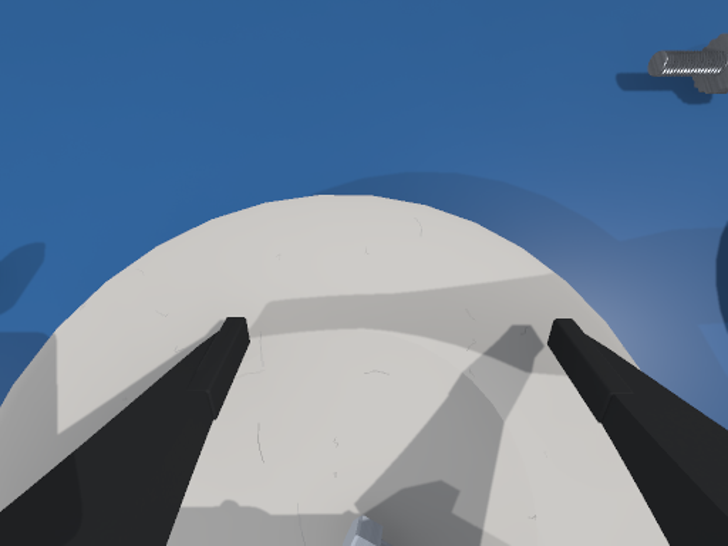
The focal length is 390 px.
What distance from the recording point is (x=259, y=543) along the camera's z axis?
0.117m

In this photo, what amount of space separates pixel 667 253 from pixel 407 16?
0.497 feet

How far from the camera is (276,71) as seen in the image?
0.533 feet

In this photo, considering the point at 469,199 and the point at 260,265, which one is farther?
the point at 469,199

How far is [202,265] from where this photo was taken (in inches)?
4.95

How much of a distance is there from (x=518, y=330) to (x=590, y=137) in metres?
0.098

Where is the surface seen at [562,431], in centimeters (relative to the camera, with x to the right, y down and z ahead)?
(6.5, 5.2, 12.7)

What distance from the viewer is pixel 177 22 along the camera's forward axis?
0.164 meters

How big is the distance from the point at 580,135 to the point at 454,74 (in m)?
0.061

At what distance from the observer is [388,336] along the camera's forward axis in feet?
0.443

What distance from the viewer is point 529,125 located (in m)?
0.166

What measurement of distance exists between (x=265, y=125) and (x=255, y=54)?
3.5 cm

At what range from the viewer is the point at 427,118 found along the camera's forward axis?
6.42 inches

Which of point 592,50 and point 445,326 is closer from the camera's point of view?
point 445,326

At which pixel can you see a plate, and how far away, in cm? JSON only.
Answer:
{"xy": [347, 383], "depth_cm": 13.0}

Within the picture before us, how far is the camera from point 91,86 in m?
0.154

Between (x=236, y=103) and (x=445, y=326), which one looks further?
(x=236, y=103)

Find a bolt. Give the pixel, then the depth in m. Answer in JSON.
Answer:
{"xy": [696, 66], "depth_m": 0.163}

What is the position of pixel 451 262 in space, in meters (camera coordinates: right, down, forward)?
(0.030, -0.004, 0.134)
